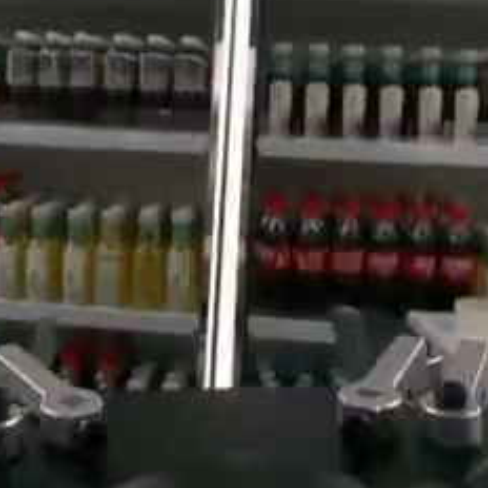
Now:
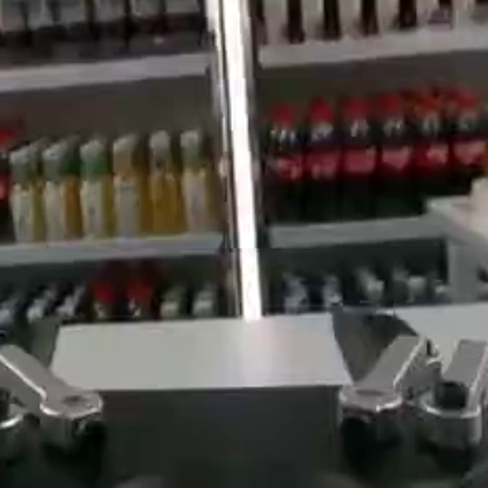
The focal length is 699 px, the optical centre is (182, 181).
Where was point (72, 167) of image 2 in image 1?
[60, 227]
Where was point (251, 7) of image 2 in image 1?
[257, 95]
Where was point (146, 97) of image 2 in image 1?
[142, 169]
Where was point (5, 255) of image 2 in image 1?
out of view
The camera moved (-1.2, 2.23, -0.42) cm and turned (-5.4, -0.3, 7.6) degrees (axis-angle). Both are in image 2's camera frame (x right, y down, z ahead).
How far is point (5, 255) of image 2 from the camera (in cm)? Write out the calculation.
In image 1: out of view, so can't triangulate
Depth by eye ≈ 144.4 cm
